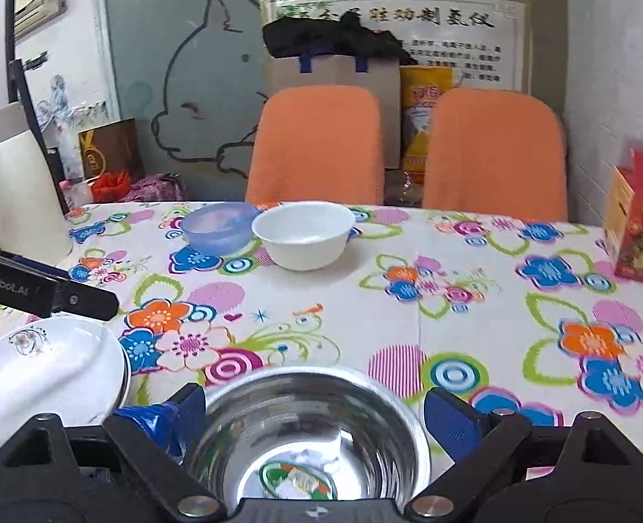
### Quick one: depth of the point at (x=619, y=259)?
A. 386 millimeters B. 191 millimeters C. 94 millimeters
A

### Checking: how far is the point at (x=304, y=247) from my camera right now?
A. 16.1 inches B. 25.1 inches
A

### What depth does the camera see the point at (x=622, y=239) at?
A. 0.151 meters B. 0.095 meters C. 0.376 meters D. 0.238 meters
C

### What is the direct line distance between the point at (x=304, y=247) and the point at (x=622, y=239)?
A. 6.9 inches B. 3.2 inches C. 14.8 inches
C

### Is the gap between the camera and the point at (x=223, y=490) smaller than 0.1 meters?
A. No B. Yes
A

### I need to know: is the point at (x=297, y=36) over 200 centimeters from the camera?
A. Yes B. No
B

